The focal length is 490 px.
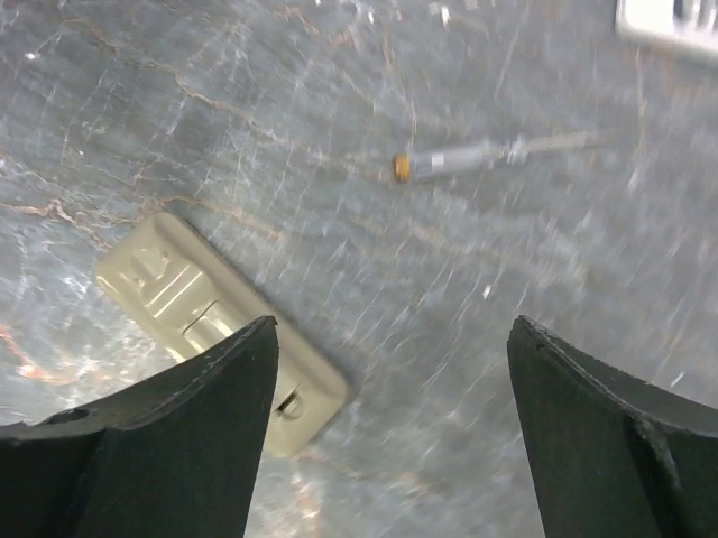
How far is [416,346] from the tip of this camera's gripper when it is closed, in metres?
0.109

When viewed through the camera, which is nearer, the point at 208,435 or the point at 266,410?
the point at 208,435

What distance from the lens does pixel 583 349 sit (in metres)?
0.255

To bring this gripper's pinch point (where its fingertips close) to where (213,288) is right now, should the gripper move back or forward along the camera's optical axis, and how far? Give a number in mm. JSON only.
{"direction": "forward", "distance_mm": 84}

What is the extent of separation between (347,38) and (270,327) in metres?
0.195

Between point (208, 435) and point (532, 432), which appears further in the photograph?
point (532, 432)

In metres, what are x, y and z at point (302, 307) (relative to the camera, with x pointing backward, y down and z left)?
(-0.255, 0.020, 0.029)

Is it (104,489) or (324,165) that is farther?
(324,165)

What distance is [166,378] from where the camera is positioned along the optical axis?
0.098m

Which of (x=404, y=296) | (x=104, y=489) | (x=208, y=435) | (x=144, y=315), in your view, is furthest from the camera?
(x=404, y=296)

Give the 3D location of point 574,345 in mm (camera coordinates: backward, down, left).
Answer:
(-255, 42, -118)

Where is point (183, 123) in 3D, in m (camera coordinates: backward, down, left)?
(-0.264, -0.077, 0.092)

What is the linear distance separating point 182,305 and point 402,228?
0.379 feet

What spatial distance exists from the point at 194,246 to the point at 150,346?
0.191ft

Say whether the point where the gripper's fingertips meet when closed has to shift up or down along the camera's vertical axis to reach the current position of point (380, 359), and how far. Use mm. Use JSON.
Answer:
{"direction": "down", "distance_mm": 30}

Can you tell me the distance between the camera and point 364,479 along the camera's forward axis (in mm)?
247

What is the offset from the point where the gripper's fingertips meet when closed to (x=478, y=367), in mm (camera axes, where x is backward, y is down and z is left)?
(-104, 35, -53)

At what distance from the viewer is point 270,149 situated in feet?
0.863

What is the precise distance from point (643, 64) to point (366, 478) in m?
0.282

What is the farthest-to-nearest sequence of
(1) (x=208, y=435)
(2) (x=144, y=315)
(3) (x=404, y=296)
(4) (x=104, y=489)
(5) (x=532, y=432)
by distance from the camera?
1. (3) (x=404, y=296)
2. (2) (x=144, y=315)
3. (5) (x=532, y=432)
4. (1) (x=208, y=435)
5. (4) (x=104, y=489)

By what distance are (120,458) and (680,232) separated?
295 mm

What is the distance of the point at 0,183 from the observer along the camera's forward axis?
0.850 ft

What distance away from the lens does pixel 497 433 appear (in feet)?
0.820

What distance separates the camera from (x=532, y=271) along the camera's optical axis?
0.259 m

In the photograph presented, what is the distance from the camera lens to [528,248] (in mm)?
260

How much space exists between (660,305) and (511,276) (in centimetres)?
8.8

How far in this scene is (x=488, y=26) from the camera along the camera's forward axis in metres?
0.273
